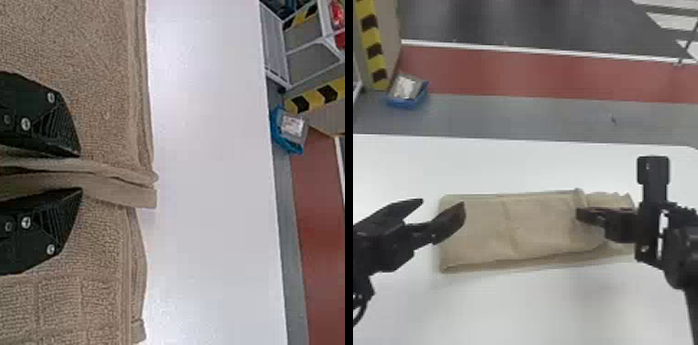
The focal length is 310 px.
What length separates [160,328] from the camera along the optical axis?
244mm

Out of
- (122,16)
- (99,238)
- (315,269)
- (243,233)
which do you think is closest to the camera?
(99,238)

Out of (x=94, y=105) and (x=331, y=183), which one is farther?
(x=331, y=183)

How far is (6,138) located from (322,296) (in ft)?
7.70

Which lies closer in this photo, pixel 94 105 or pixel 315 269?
pixel 94 105

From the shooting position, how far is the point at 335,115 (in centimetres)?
220.6

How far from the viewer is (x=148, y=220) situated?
0.849 ft

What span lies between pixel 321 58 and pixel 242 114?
6.349ft

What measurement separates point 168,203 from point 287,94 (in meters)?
2.11

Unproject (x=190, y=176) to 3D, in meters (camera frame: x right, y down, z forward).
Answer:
(0.017, 0.003, 0.299)

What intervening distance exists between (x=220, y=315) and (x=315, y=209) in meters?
2.18

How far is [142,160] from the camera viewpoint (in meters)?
0.26

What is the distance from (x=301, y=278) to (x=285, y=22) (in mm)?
1800

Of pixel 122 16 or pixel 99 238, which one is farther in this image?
pixel 122 16

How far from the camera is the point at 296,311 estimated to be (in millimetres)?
1823

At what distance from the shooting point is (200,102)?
0.33 metres

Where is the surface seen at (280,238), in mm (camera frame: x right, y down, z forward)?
(657, 395, 1855)

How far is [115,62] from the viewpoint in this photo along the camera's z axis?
250 millimetres

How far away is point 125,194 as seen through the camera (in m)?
0.23

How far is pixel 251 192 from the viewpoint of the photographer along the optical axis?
357 millimetres

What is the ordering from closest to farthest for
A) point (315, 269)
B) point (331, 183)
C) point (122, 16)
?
point (122, 16) → point (315, 269) → point (331, 183)

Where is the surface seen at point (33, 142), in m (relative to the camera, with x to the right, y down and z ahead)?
(-0.073, -0.015, 0.167)

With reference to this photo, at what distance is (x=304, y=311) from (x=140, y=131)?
201.7cm
